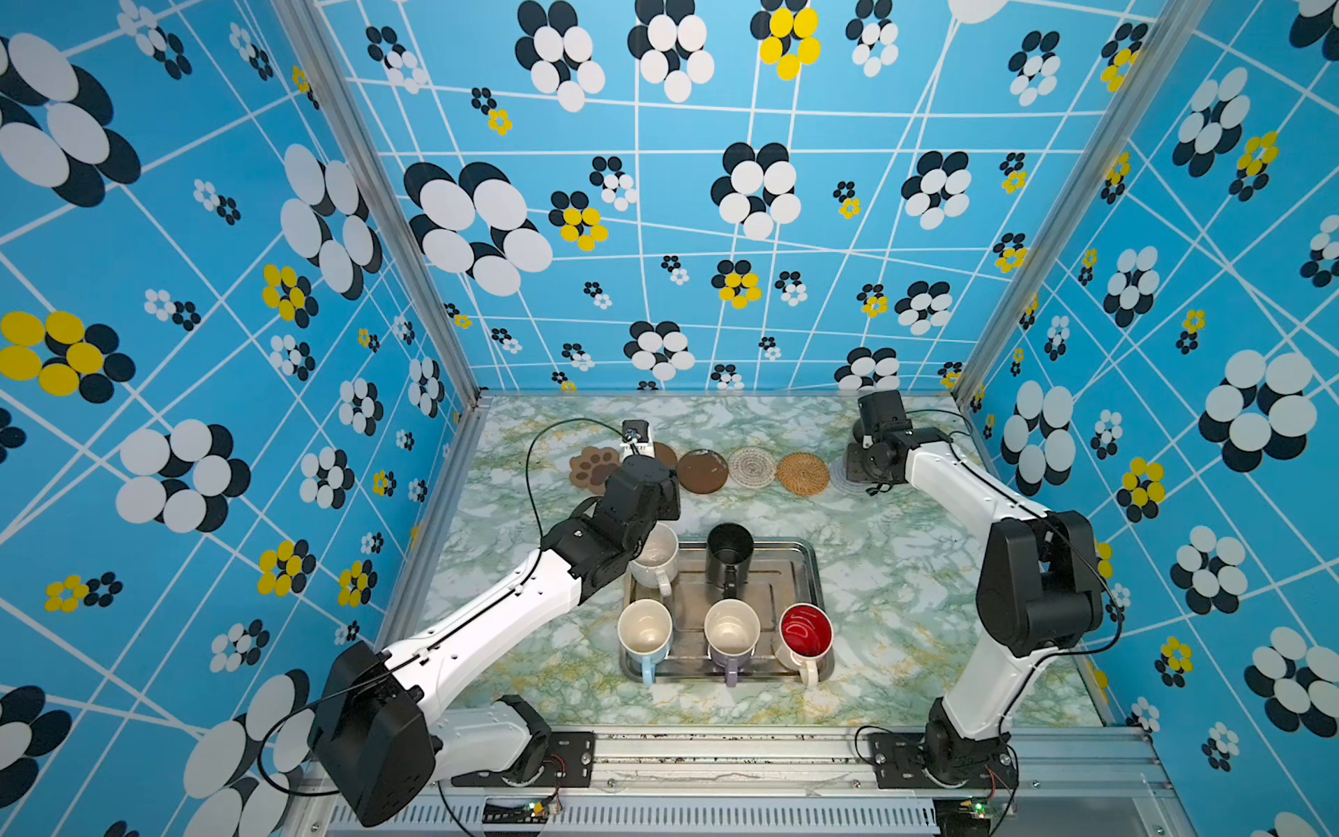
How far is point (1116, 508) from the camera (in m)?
0.828
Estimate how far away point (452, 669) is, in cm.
43.6
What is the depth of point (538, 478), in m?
1.085
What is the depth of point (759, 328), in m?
1.146
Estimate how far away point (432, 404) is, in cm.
110.9
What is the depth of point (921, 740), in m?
0.761
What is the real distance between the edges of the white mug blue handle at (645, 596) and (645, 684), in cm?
12.3
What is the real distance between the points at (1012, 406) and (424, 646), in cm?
114.5
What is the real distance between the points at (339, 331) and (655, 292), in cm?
56.3
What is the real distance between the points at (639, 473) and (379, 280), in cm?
67.9
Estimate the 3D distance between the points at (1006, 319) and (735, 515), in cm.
69.1
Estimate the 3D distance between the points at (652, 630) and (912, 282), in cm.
84.3
